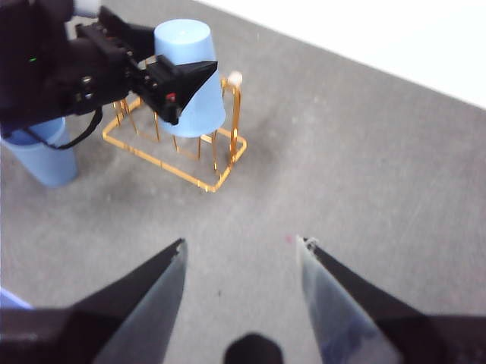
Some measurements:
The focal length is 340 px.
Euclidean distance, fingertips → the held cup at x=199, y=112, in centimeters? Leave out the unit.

29.8

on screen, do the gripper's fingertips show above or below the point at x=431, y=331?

above

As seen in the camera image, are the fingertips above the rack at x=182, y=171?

no

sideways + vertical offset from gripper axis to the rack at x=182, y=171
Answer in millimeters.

left 109 and down 117

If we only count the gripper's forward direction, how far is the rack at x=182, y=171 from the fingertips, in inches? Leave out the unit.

16.4

